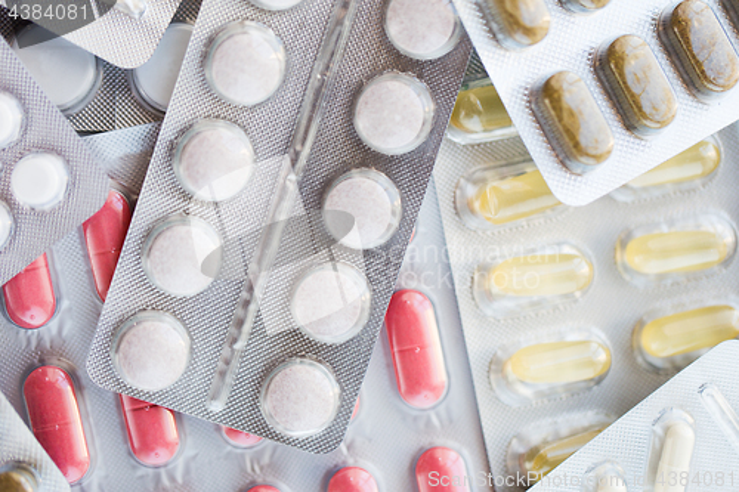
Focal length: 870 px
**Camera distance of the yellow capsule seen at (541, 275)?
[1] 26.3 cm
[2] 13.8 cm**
[2]

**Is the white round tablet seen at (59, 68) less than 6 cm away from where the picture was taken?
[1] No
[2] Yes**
[1]

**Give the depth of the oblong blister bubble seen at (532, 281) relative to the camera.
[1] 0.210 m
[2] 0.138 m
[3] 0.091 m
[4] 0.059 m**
[2]

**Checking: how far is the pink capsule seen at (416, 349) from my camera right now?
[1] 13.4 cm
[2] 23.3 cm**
[1]

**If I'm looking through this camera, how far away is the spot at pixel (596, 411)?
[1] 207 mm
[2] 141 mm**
[2]

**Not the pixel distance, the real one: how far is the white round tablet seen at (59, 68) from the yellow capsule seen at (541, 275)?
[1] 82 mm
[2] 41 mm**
[1]

